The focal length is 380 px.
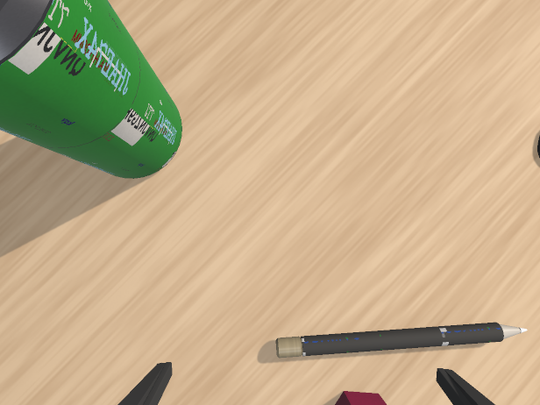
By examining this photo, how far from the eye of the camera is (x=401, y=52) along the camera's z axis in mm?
214

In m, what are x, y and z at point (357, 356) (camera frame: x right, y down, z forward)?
(0.046, 0.082, 0.200)

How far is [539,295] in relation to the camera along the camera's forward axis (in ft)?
0.673

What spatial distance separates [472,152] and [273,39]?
0.422 feet

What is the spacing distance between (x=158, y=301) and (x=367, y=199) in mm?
125

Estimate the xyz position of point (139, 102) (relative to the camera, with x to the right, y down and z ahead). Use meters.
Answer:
(-0.047, -0.036, 0.135)

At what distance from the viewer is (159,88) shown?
0.159m

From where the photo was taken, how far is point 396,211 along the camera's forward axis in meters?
0.207

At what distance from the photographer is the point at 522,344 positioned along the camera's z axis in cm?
20.3

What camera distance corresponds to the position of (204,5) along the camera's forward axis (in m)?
0.213

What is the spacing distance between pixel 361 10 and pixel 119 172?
0.161 metres

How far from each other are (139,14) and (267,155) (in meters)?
0.108

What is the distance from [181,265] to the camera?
0.201 m

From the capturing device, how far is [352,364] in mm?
199
